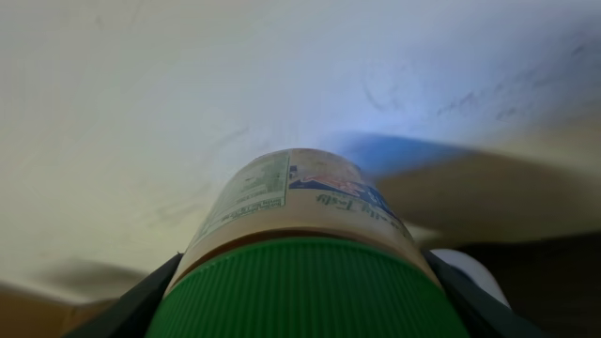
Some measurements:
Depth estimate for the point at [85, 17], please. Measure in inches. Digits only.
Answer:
4.9
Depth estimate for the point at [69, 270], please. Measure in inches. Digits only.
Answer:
18.3
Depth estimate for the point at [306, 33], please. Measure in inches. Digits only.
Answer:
4.2
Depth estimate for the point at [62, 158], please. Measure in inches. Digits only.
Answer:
8.2
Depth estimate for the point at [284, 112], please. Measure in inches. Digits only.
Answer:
5.4
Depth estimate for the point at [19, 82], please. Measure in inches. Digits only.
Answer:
6.3
